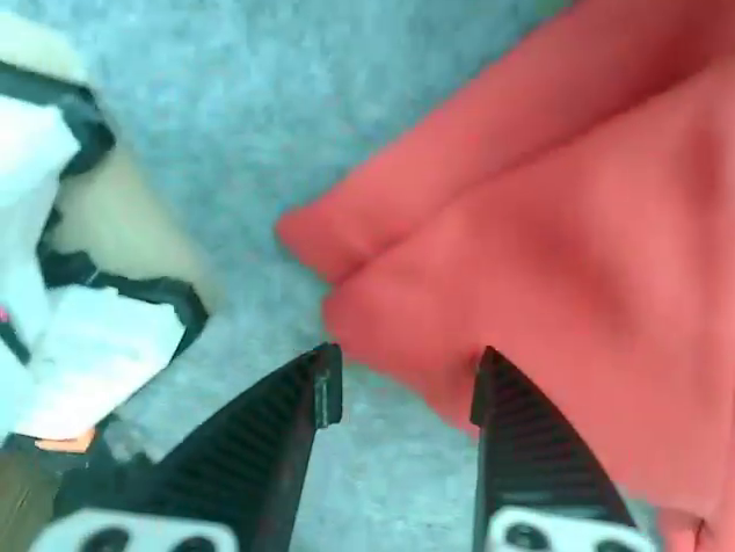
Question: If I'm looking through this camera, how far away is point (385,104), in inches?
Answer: That's 4 inches.

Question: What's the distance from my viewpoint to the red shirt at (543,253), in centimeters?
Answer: About 13 centimeters from the camera.

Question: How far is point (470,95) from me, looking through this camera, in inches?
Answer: 4 inches from the camera.

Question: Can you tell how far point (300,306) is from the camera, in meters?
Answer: Looks like 0.15 meters.

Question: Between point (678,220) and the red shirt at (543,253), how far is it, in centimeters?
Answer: About 3 centimeters, straight-line.

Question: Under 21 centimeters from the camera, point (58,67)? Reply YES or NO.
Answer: YES

